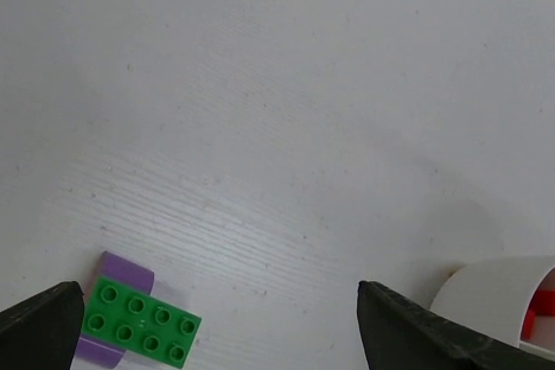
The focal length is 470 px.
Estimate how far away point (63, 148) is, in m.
0.269
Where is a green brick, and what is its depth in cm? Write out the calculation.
Position in the image: (127, 318)
Endpoints: (130, 350), (150, 297)
Apparent size = sqrt((150 - 130)^2 + (350 - 297)^2) = 57 px
Physical size: about 3.0 cm
Depth = focal length * physical size / apparent size = 470 * 3.0 / 57 = 24.7 cm
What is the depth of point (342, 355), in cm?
34.1
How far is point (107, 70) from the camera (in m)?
0.283
